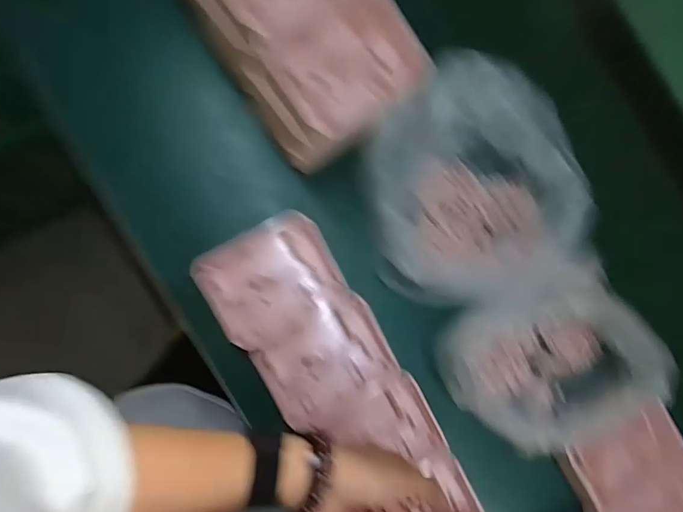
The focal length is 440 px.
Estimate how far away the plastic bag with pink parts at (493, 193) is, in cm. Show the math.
Endpoints: (467, 49), (467, 304)
Actual size ≈ 27.6 cm
Size in pixels = 304 - 49 = 255 px
Distance = focal length · actual size / size in pixels = 440 · 27.6 / 255 = 47.6 cm
